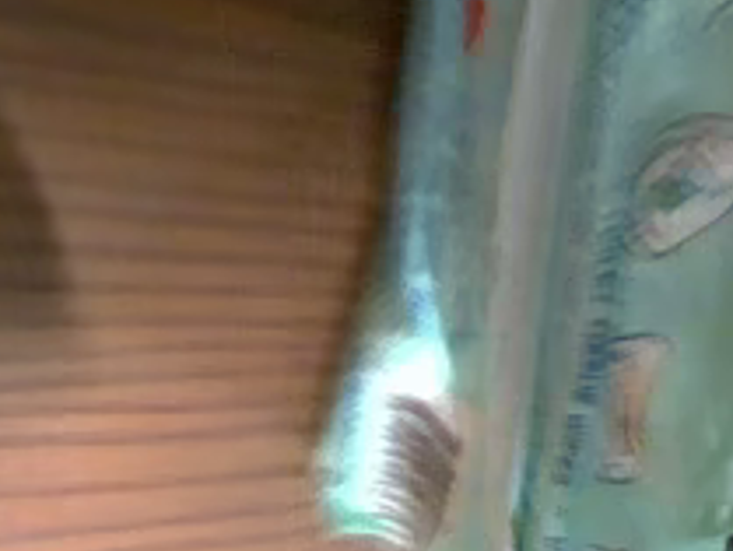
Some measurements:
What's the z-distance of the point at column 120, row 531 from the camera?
The camera sees the point at column 120, row 531 at a depth of 13.6 cm.
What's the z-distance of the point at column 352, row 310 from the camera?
The camera sees the point at column 352, row 310 at a depth of 14.5 cm.
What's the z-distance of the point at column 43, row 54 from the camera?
The camera sees the point at column 43, row 54 at a depth of 10.4 cm.
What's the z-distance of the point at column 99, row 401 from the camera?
The camera sees the point at column 99, row 401 at a depth of 12.5 cm.
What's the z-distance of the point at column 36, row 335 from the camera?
The camera sees the point at column 36, row 335 at a depth of 11.6 cm.
